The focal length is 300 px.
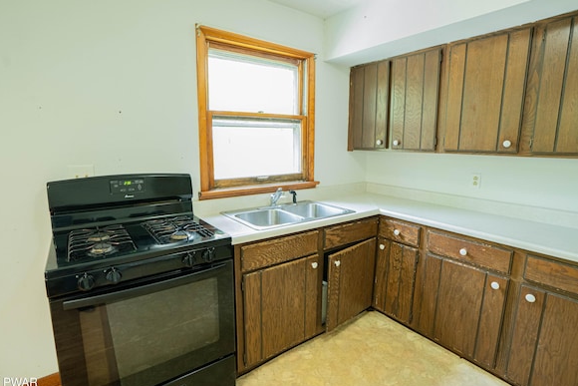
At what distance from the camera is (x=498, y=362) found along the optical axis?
5.92ft

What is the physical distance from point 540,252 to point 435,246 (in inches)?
21.5

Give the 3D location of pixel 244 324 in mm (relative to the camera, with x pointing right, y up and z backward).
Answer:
(-261, -766, -1743)

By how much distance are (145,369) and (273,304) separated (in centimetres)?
75

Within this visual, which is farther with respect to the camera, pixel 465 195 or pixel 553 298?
pixel 465 195

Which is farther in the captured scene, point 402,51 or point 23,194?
point 402,51

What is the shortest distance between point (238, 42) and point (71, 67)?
1.06 metres

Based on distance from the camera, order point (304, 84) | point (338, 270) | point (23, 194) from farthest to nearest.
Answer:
1. point (304, 84)
2. point (338, 270)
3. point (23, 194)

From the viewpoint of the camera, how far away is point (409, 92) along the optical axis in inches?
91.9

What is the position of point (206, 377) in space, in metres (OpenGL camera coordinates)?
(-0.44, -0.97, -1.58)

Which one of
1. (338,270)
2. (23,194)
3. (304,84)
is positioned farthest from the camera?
(304,84)

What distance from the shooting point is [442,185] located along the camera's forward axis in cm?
252

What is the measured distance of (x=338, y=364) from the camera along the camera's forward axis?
1.94 meters

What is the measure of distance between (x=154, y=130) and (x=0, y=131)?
0.72 meters

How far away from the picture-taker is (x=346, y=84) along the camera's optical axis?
9.12 ft

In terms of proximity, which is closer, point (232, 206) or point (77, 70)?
point (77, 70)

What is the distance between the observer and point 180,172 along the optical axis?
1.98 meters

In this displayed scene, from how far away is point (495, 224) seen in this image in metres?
1.94

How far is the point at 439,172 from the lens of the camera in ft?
8.29

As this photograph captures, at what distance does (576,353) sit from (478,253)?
0.59 metres

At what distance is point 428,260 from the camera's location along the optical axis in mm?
2074

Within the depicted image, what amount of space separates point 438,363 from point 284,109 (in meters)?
2.15

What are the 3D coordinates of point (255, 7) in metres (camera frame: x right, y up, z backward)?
(-0.25, 1.35, -2.15)
